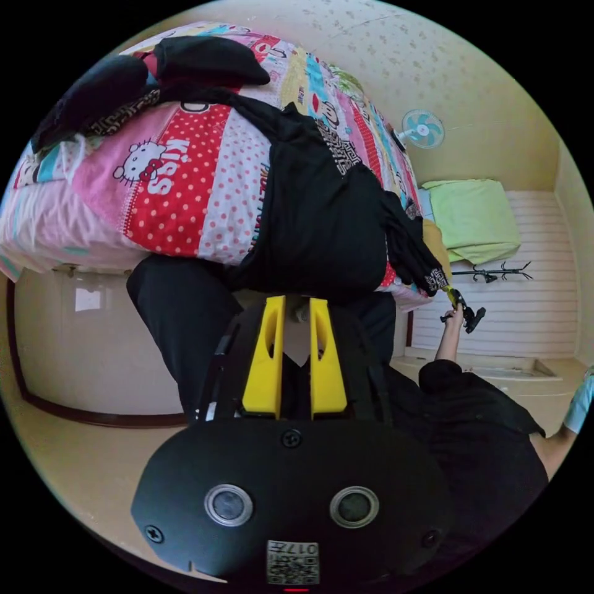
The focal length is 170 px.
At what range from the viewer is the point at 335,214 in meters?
0.38

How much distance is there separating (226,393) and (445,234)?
7.832ft

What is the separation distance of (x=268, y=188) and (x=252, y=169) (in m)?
0.05

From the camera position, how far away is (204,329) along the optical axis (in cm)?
22.8

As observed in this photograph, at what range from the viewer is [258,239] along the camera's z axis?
0.27m

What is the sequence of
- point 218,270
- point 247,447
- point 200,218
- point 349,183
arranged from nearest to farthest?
point 247,447 < point 200,218 < point 218,270 < point 349,183

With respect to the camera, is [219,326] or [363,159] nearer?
[219,326]

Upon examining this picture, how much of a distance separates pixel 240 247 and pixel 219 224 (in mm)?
53

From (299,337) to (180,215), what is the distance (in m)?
0.91

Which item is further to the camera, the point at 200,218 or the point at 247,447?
the point at 200,218

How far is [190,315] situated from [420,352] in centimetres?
271.3

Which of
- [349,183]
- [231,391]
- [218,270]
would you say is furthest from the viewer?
[349,183]

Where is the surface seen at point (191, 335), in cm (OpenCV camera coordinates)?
(-15.3, 4.6, 21.8)

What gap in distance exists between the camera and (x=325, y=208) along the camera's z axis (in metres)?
0.35

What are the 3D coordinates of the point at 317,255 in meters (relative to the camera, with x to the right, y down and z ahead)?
(0.039, -0.101, 0.363)

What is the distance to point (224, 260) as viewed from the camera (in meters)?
0.27

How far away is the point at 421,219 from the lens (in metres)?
0.70

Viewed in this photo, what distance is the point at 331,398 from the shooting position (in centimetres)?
6.4

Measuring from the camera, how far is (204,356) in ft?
0.71

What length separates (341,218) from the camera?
1.278 ft

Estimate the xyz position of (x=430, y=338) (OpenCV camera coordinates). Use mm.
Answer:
(1830, 491, 2009)

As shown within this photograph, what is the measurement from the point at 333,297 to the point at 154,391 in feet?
2.82

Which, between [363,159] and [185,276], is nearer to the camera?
[185,276]
